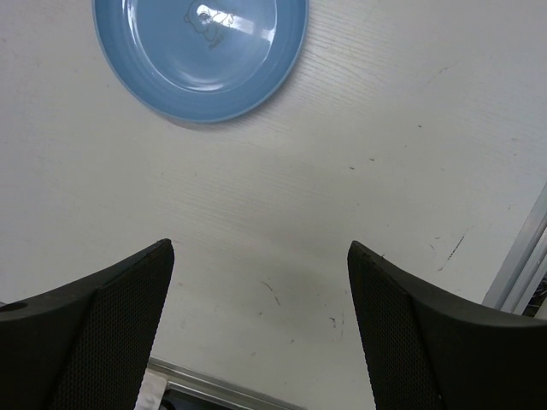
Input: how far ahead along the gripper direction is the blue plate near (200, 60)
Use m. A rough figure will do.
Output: around 0.24 metres
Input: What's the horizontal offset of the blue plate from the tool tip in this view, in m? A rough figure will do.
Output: left 0.07 metres
